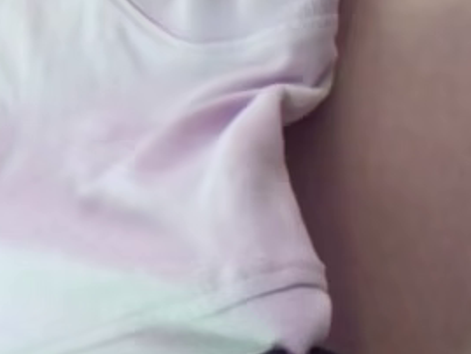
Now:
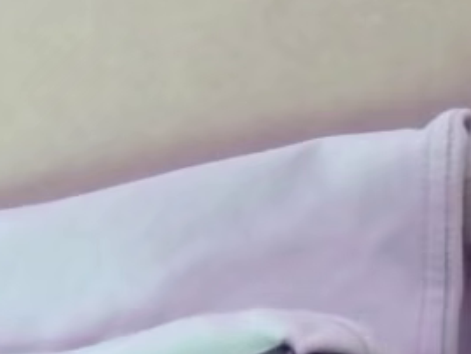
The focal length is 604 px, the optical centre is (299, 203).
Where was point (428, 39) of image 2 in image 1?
out of view
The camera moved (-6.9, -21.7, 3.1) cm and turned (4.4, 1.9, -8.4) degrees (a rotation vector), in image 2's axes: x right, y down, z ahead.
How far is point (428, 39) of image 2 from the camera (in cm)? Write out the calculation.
In image 1: out of view, so can't triangulate
Estimated depth ~ 20.1 cm
